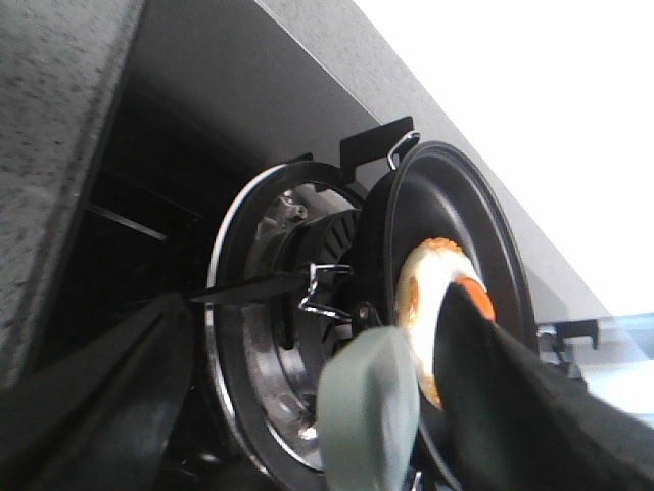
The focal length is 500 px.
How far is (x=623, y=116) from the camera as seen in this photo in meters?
0.53

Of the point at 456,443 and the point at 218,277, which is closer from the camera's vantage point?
the point at 456,443

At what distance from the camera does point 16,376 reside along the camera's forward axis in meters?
0.16

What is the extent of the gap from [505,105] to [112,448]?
0.52 meters

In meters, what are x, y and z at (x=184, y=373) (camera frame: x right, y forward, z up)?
(-0.031, 0.108, -0.032)

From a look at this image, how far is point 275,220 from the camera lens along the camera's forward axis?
0.838 feet

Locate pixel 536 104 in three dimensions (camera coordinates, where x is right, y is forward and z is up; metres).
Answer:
(0.217, 0.523, 0.122)

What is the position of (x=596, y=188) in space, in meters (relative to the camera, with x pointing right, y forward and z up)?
(0.354, 0.666, 0.045)

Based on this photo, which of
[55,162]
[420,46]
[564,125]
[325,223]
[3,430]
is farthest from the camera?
[564,125]

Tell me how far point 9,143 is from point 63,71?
41 mm

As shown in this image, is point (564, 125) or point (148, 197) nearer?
point (148, 197)

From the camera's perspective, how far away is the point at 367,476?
0.328 ft

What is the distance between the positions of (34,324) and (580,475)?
0.546 ft

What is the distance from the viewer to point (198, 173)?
0.24 m

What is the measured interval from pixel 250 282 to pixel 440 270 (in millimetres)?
112

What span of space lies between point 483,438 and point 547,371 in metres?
0.02

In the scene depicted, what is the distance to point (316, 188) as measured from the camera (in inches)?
11.37

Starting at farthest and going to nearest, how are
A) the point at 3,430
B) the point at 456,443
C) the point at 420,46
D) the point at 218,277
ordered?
the point at 420,46 > the point at 218,277 > the point at 456,443 > the point at 3,430

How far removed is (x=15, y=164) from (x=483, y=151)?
529 millimetres

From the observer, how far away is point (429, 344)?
22.9 cm

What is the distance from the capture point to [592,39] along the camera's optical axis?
0.44m

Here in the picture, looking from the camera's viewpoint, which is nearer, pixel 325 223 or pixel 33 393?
pixel 33 393

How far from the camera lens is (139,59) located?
0.754 feet
